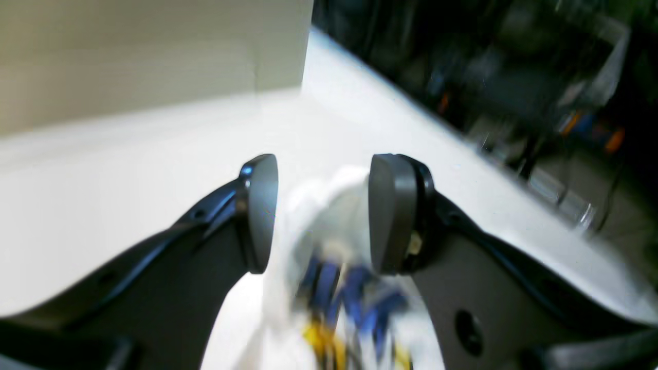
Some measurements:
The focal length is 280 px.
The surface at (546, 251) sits 0.378m from the camera.
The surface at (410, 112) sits 0.547m from the camera.
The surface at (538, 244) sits 0.383m from the camera.
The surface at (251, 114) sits 0.441m from the camera.
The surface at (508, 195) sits 0.441m from the camera.
